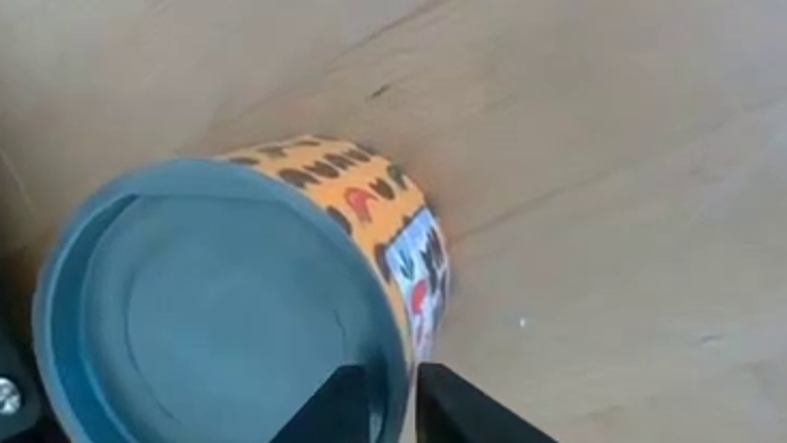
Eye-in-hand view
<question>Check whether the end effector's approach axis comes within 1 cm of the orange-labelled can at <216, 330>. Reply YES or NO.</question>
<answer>NO.</answer>
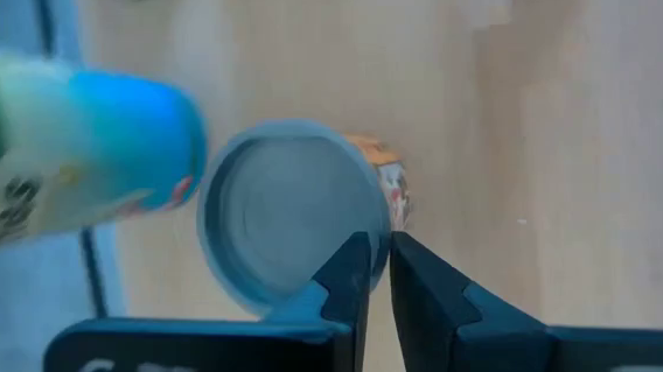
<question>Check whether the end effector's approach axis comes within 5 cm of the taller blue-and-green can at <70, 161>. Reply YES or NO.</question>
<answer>NO.</answer>
